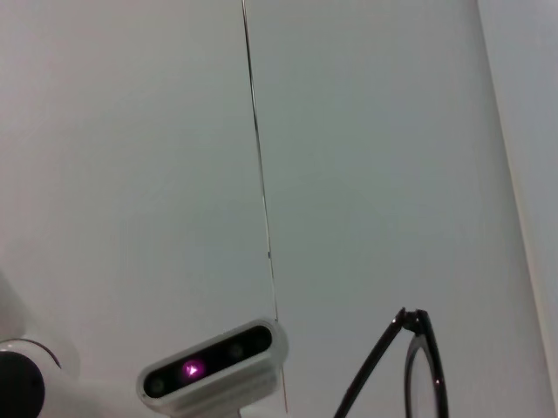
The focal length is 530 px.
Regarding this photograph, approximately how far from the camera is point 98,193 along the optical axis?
746mm

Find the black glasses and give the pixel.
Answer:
[418,365]

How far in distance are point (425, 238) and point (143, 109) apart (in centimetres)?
44.5

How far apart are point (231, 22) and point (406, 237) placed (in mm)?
403

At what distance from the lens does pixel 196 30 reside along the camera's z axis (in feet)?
2.54

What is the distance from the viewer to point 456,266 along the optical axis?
75.4cm

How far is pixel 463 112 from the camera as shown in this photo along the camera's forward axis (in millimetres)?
772

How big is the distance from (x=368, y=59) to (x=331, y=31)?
0.07 metres

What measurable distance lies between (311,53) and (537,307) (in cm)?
49.0

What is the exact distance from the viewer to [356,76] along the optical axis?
773mm

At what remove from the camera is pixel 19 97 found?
760 millimetres

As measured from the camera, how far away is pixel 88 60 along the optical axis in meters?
0.77

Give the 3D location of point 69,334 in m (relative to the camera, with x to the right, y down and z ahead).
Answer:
(-0.292, 0.169, 0.723)

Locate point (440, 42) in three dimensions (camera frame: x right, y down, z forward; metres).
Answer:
(0.229, -0.248, 0.783)

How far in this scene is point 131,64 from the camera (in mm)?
768
